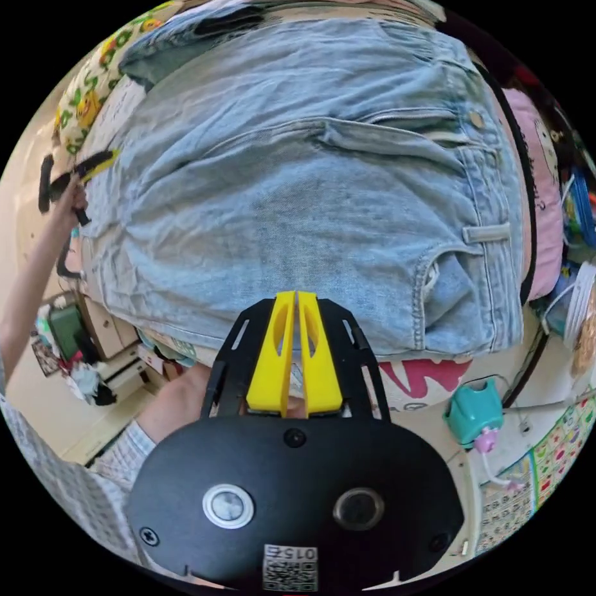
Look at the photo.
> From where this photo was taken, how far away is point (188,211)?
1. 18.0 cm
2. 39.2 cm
1. 18.0 cm
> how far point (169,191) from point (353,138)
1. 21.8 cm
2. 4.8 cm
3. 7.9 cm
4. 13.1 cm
1. 21.8 cm
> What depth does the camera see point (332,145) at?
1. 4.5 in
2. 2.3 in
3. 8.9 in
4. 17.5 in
1. 4.5 in
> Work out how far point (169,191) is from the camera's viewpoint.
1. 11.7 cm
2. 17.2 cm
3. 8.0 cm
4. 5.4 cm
2. 17.2 cm
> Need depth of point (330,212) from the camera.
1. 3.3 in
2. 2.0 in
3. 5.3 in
3. 5.3 in
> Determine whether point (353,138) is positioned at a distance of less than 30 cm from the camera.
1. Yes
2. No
1. Yes
